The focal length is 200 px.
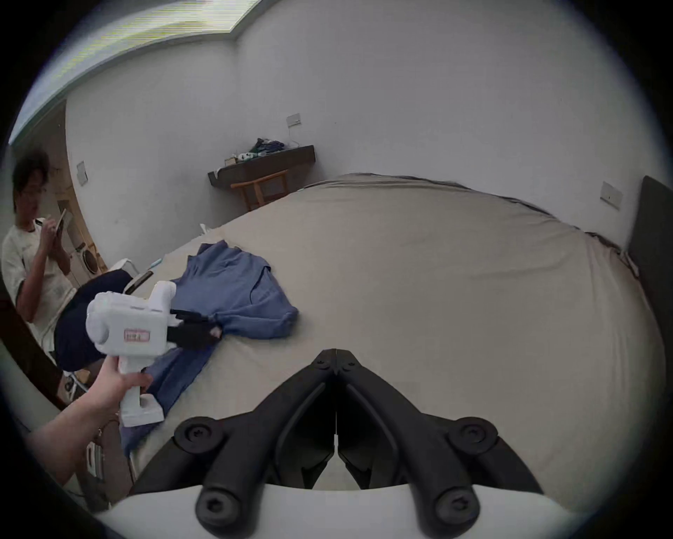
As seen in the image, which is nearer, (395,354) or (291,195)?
(395,354)

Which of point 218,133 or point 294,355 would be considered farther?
point 218,133

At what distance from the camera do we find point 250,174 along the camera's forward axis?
3.634ft

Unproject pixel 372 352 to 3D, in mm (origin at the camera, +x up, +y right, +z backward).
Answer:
(-116, 51, -264)

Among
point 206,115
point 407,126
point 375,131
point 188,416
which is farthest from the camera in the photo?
point 206,115

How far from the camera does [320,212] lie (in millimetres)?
735

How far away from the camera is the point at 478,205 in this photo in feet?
2.206

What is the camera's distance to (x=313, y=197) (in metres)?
0.926

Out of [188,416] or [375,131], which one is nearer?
[188,416]

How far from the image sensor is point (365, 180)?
1.092 meters

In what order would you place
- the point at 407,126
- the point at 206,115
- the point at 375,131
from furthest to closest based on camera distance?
the point at 206,115, the point at 375,131, the point at 407,126

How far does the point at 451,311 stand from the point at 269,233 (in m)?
0.575

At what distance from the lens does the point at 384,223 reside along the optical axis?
23.24 inches

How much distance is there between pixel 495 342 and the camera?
0.231 meters

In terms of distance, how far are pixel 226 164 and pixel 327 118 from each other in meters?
0.878

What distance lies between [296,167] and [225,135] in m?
1.035

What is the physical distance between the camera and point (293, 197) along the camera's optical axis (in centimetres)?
100.4

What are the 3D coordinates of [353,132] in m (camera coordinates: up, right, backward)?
(0.916, 0.113, -1.130)

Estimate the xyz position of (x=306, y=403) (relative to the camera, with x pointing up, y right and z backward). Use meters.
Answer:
(-0.052, -0.012, -0.067)

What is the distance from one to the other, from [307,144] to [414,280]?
153.1 centimetres

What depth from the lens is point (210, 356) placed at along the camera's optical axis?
27.4 centimetres

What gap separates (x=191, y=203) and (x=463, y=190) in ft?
7.408

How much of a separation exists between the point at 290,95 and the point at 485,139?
4.813 feet
